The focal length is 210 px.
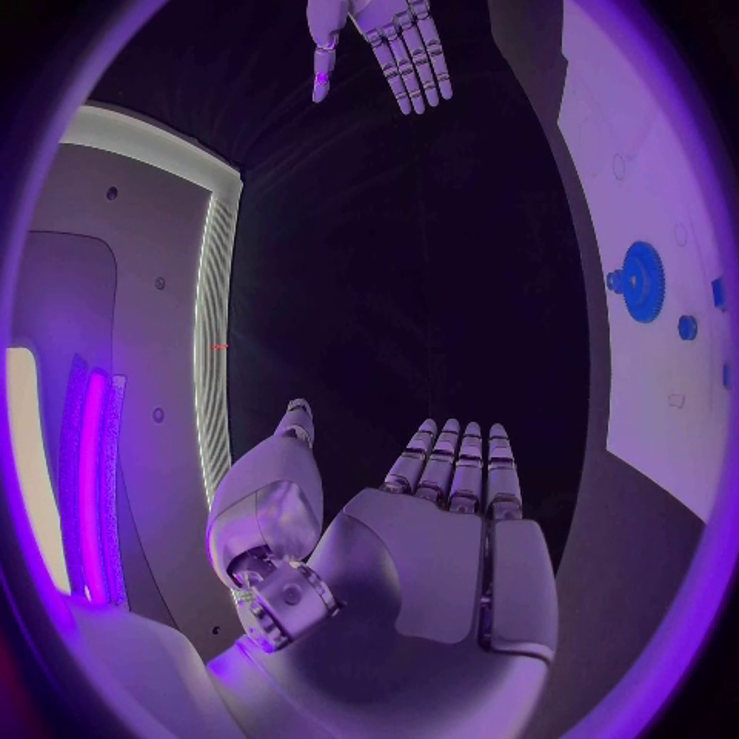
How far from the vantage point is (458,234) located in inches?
21.93

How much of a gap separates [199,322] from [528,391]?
158.5 centimetres

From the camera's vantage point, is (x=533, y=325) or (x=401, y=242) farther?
(x=401, y=242)

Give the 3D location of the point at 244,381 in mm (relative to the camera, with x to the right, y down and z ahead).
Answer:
(-725, 49, 1049)

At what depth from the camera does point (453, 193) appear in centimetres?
55.1

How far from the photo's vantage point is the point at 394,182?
63.8 cm

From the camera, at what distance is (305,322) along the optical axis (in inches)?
32.94

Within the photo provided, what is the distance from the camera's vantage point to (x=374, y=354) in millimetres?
699

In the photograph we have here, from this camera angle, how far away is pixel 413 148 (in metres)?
0.590

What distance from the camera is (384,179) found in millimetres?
655

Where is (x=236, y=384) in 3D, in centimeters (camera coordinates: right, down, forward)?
(-81.3, 6.7, 109.2)

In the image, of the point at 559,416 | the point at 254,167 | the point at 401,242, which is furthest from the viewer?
the point at 254,167

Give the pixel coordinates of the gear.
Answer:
(641,280)

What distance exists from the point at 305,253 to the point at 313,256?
2.05 inches

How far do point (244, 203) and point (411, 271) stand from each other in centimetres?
127.8

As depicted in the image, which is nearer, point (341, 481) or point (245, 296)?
point (341, 481)

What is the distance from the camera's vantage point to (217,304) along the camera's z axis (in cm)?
103.9

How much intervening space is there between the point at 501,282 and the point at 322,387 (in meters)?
0.681
